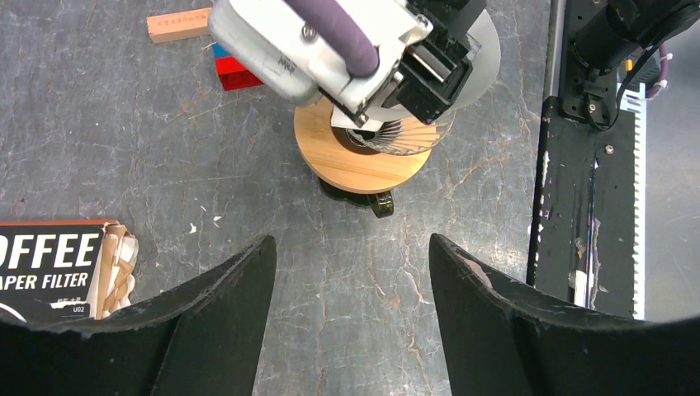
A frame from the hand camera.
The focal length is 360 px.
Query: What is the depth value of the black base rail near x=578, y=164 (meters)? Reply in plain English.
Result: The camera is separated from the black base rail near x=578, y=164 by 0.422 meters.
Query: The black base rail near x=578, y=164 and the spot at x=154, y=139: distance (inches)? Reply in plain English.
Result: Going straight from the black base rail near x=578, y=164 to the spot at x=154, y=139 covers 18.9 inches.
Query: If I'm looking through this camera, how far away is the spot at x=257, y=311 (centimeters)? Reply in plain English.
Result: Measured from the camera, the spot at x=257, y=311 is 11.8 centimeters away.
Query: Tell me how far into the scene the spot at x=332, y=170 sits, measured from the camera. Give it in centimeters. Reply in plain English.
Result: Along the camera's viewing axis, the spot at x=332, y=170 is 28.7 centimeters out.
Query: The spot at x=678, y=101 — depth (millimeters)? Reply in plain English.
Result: The spot at x=678, y=101 appears at a camera distance of 461 millimeters.
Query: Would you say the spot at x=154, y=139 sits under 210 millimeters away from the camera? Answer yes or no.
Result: no
